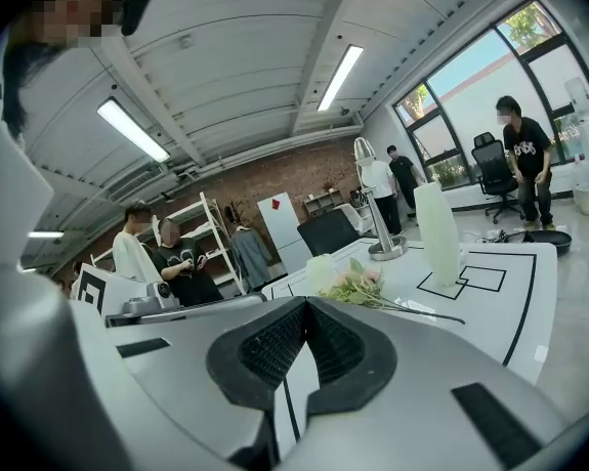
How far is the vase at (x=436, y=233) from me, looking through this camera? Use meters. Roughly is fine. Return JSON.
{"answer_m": 0.22}
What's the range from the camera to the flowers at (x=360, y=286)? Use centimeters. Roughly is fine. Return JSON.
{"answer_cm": 28}
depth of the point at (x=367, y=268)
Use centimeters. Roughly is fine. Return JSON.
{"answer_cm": 49}
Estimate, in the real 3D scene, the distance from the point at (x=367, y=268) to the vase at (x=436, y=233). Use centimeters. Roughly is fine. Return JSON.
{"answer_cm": 29}
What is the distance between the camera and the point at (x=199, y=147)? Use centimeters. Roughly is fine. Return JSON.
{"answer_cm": 230}
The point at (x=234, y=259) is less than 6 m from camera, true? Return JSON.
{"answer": true}
